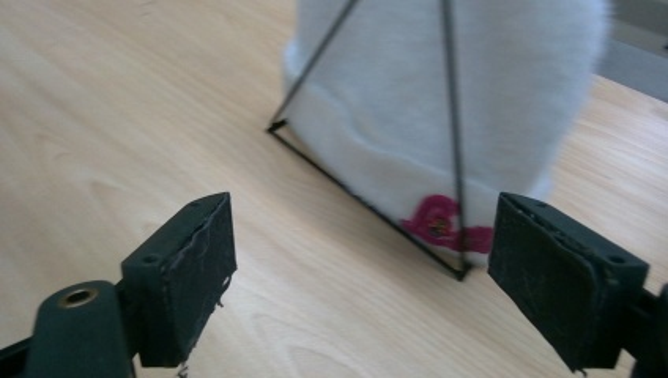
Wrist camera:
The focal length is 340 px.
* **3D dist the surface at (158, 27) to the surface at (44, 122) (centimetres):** 16.5
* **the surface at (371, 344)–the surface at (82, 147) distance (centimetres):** 25.4
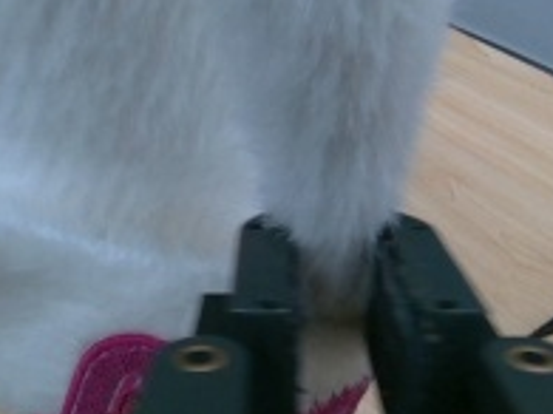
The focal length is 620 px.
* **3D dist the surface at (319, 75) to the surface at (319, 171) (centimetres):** 1.5
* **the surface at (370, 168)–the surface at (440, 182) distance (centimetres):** 33.6
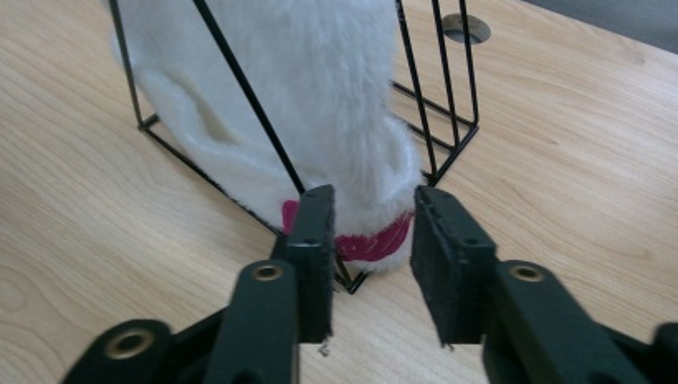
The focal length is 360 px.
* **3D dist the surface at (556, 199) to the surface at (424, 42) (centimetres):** 18.1
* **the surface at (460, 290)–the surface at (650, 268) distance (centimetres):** 21.9
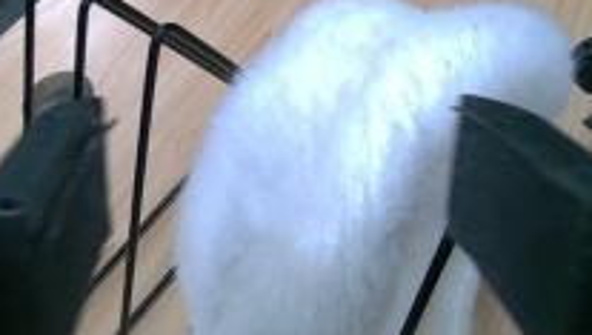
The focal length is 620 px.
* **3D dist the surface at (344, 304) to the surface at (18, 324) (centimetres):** 7.2
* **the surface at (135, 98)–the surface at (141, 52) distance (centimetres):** 4.0
